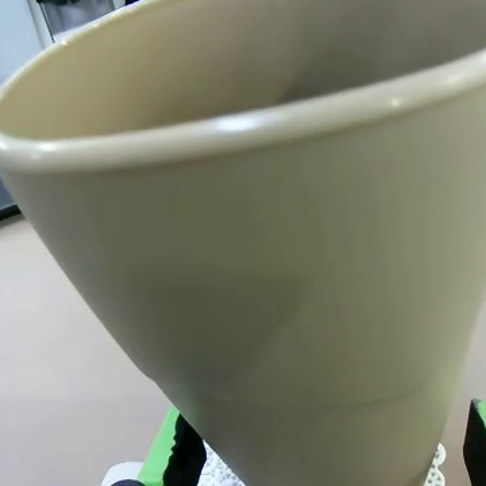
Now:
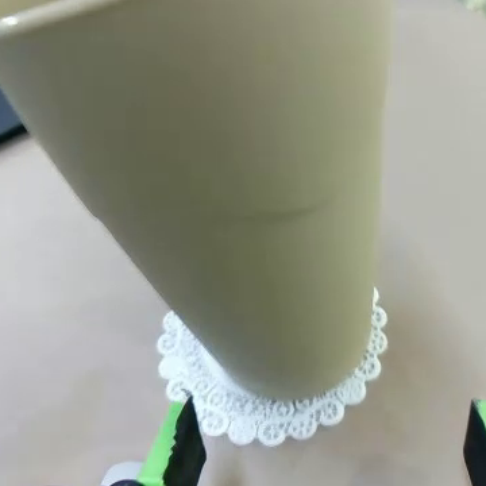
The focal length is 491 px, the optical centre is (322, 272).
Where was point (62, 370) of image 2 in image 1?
[86, 473]
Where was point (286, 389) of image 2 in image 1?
out of view
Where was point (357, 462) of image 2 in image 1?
out of view
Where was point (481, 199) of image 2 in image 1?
out of view
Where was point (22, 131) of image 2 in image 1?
hidden
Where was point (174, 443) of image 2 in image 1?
on the gripper
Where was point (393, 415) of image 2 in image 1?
out of view
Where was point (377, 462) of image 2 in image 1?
out of view
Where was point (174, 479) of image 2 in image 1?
on the gripper
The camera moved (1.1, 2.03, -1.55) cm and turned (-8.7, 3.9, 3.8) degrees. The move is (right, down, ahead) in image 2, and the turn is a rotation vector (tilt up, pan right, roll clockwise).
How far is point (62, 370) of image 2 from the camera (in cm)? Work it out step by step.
Same point in image 1: (86, 473)
Lens distortion: too large to triangulate
Depth ≈ 20.4 cm
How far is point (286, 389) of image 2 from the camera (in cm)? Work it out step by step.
Same point in image 1: out of view, so can't triangulate
Depth ≈ 16.9 cm
